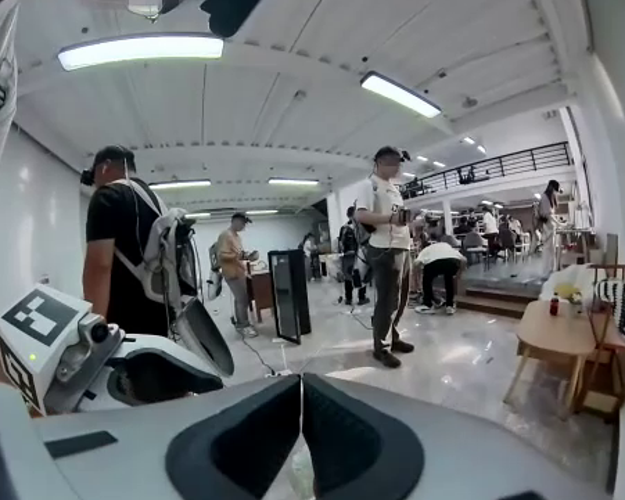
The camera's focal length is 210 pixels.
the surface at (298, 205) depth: 5.056 m.
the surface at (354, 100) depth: 2.419 m.
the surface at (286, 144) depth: 3.481 m.
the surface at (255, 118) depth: 2.599 m.
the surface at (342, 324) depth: 2.632 m.
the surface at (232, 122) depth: 2.582 m.
